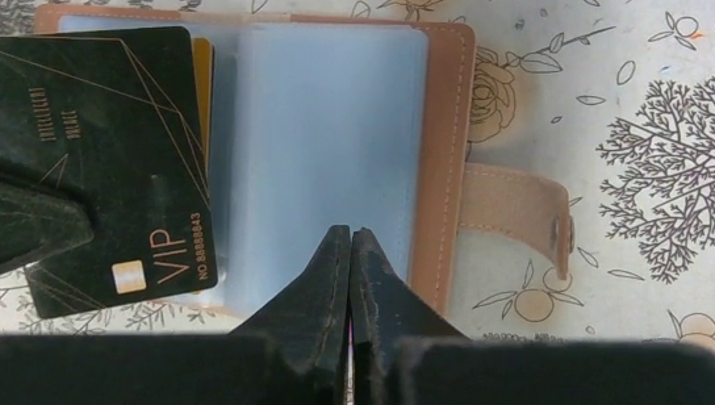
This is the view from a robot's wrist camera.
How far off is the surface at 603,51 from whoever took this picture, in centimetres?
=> 16.4
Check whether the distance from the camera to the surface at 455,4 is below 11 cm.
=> No
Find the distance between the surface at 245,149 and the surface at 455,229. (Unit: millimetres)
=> 71
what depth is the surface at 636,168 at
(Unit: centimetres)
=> 16.7
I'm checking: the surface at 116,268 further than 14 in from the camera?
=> No
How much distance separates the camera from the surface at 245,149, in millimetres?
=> 182
